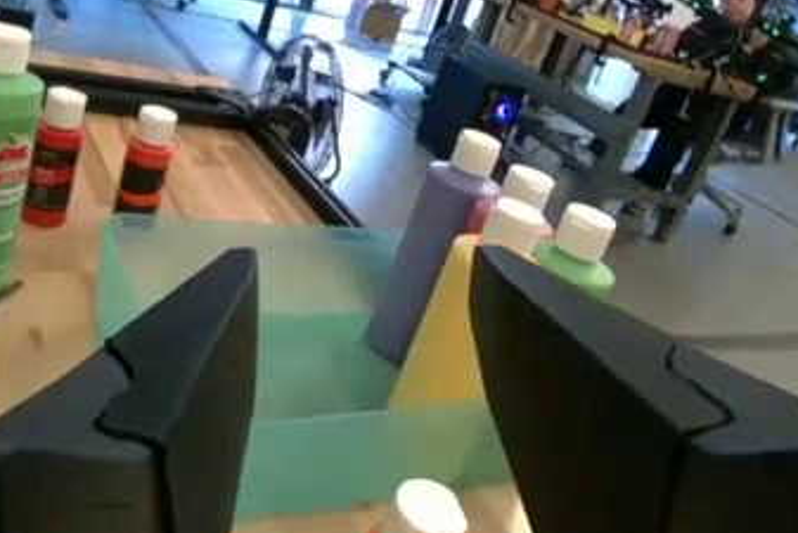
| forward gap from the gripper tips along the tool axis to the white cap seen at (425,524) | 104 millimeters. |
| hand-cam up/down offset from the gripper's centerline to the white cap seen at (425,524) | 154 millimeters down. |
| the white cap seen at (425,524) left-right relation to gripper | Right. |
